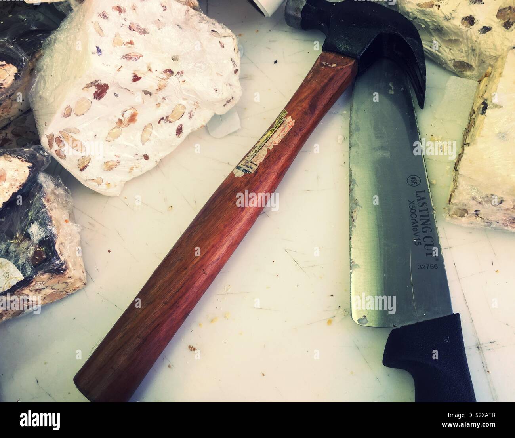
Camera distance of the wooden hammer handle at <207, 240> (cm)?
44.9
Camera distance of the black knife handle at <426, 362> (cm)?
42.3
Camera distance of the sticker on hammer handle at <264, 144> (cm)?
47.1
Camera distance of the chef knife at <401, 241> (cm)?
45.0
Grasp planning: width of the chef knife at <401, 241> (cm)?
5.6
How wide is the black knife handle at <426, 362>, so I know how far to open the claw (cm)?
3.9
